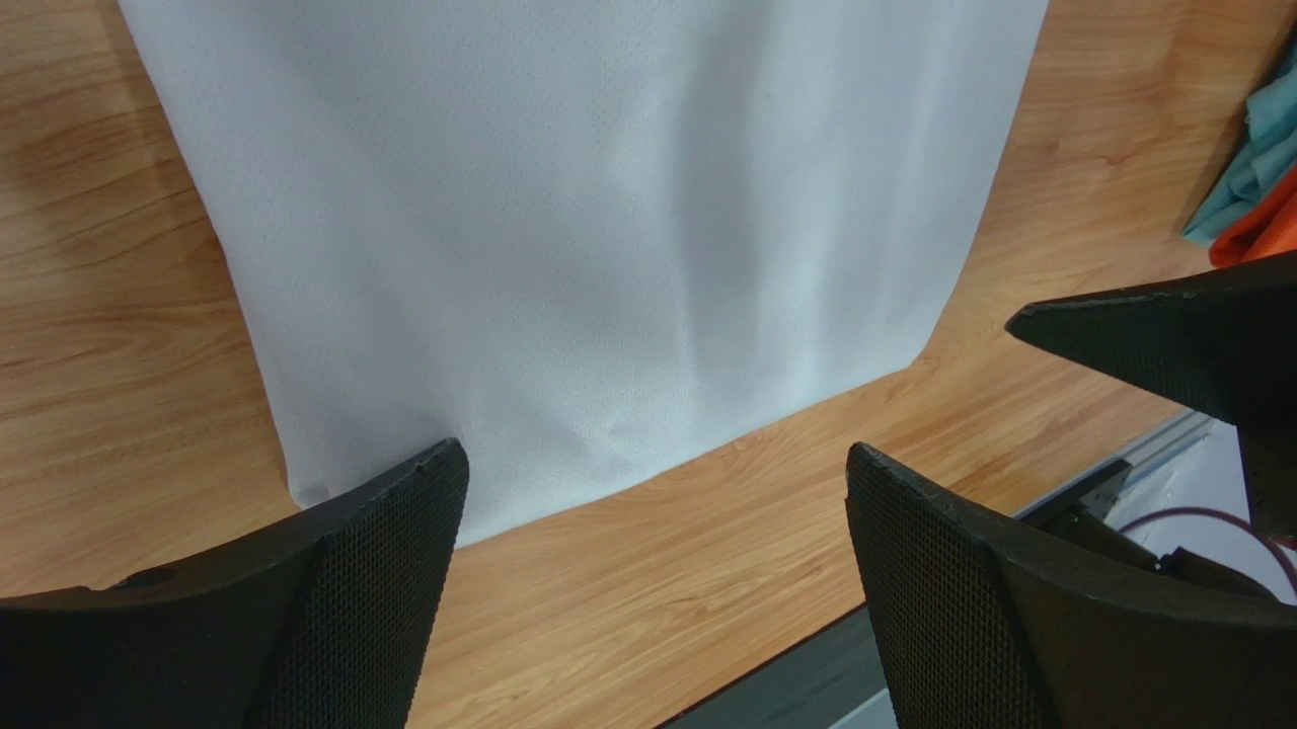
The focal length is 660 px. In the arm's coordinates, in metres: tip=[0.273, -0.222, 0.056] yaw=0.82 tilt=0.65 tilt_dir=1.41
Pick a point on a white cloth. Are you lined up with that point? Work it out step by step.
White cloth: pixel (596, 216)
Going straight down, the gripper lands at: (586, 387)
Error right in the picture ≈ 0.006 m
Error up in the picture ≈ 0.044 m
Picture right, in the arm's axes = (cos(yaw), sin(yaw)) = (cos(0.82), sin(0.82)) = (0.682, 0.731)
Picture up, in the arm's axes = (-sin(yaw), cos(yaw)) = (-0.731, 0.682)
Move = error right × picture right + error up × picture up = 0.006 × (0.682, 0.731) + 0.044 × (-0.731, 0.682) = (-0.028, 0.034) m
New position = tip + move = (0.273, -0.222) + (-0.028, 0.034) = (0.245, -0.188) m
Length of the move = √((-0.028)² + 0.034²) = 0.044 m
Lined up (within 0.02 m)? 0.044 ≥ 0.02, so no
